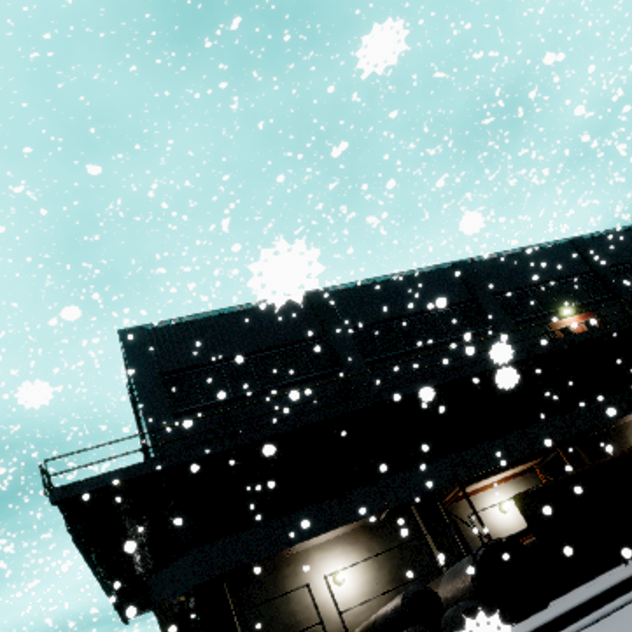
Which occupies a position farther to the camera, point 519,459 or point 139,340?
point 139,340

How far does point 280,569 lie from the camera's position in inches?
704

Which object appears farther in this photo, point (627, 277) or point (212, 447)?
point (627, 277)

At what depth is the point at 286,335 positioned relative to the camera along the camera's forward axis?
78.4ft

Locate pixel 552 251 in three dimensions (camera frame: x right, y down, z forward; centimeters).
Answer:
(1298, -344, 3036)

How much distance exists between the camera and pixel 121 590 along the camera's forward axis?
2514cm

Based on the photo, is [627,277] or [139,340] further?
[627,277]

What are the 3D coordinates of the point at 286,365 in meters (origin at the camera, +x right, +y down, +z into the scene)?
(-1.18, 2.11, 23.11)

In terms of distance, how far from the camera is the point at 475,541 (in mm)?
19436

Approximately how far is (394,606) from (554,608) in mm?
4728

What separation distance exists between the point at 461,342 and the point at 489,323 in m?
2.14

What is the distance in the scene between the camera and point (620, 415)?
22.4m

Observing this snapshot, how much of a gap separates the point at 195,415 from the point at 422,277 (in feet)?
42.6

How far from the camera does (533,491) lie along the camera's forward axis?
11594mm

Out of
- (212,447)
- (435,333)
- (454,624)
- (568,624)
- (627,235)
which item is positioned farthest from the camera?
(627,235)

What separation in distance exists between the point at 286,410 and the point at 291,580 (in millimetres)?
10401

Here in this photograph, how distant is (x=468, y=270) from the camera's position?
1102 inches

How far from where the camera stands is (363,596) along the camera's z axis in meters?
17.7

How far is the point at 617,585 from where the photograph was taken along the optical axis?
25.3ft

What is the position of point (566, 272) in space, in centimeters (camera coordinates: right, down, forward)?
(1340, -223, 2947)

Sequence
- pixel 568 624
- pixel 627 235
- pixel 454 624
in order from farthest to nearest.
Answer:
pixel 627 235, pixel 454 624, pixel 568 624

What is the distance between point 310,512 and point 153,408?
7.02 m

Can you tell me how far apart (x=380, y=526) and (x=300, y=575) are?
333cm
